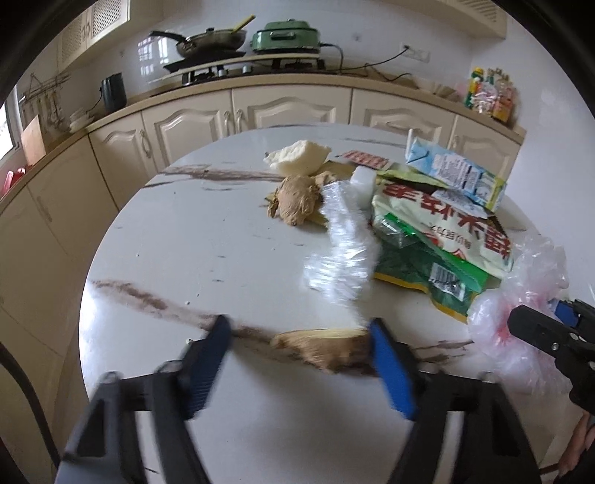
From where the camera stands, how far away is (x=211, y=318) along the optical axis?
13.0 cm

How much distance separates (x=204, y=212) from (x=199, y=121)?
28.11 inches

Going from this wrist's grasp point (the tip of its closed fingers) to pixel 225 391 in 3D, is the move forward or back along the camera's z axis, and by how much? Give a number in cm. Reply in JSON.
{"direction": "back", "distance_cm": 2.9}

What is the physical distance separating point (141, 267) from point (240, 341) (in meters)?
0.106

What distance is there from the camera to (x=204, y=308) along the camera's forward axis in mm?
134

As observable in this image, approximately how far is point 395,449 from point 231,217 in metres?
0.202

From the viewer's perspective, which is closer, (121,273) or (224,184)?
(121,273)

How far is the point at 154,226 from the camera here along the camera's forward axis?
0.188 meters

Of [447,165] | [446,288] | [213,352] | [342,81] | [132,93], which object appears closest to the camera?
[213,352]

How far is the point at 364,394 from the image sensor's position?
0.101 m

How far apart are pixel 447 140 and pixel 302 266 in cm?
86.5

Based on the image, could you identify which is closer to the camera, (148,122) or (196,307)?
(196,307)

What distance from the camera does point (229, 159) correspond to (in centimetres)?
27.6

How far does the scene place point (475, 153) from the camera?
65.7 cm

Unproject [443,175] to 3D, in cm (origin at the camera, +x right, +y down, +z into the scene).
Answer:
(15.5, -9.0, 20.2)

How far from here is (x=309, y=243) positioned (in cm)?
17.2

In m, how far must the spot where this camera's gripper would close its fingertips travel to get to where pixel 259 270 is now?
0.045

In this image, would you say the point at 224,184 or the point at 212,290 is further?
the point at 224,184

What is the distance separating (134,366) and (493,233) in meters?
0.284

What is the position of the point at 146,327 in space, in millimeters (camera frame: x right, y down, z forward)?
(-98, 43, 122)

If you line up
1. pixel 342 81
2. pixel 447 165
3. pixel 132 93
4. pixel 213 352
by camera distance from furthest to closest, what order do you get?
1. pixel 132 93
2. pixel 342 81
3. pixel 447 165
4. pixel 213 352

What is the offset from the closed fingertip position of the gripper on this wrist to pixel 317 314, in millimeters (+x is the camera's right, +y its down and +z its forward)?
(11, -3, 3)

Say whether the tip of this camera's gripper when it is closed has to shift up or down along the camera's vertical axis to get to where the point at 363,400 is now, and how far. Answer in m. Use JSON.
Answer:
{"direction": "down", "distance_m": 0.036}

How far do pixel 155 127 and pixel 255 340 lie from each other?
3.140 feet

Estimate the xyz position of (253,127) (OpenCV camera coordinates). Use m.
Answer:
(-0.156, -0.461, 0.705)

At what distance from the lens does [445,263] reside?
5.56 inches

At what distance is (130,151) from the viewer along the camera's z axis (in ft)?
2.432
